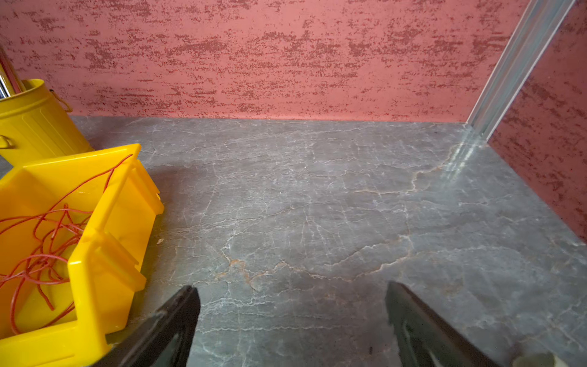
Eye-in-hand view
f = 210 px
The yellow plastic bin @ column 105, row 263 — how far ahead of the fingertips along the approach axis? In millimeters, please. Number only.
47
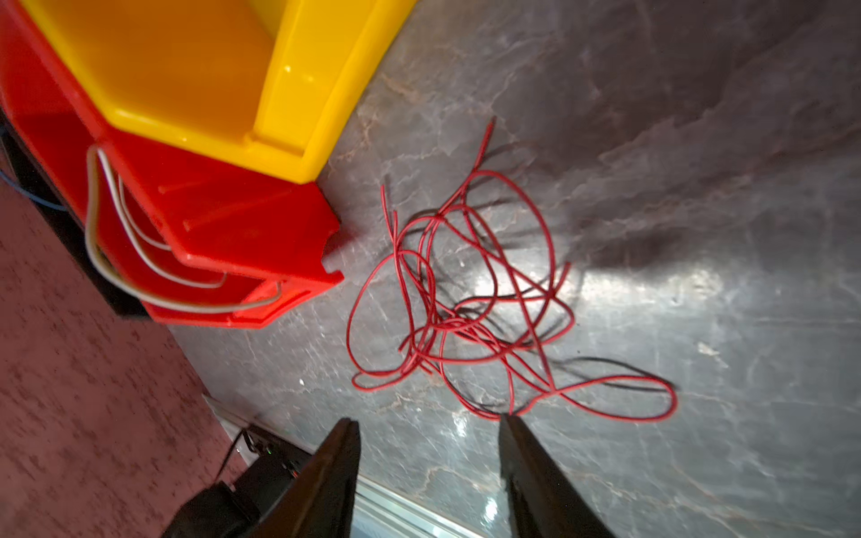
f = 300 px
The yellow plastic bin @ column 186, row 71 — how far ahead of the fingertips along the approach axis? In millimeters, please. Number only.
68
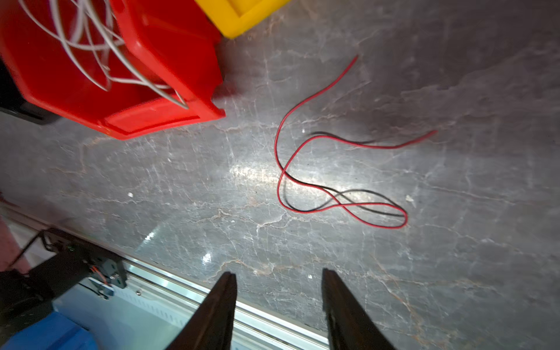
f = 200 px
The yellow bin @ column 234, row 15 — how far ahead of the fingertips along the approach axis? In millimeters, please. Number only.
76
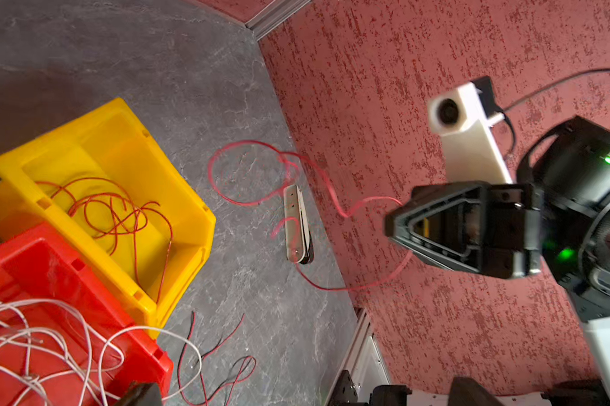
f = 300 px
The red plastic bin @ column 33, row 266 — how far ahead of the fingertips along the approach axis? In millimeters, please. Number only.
120
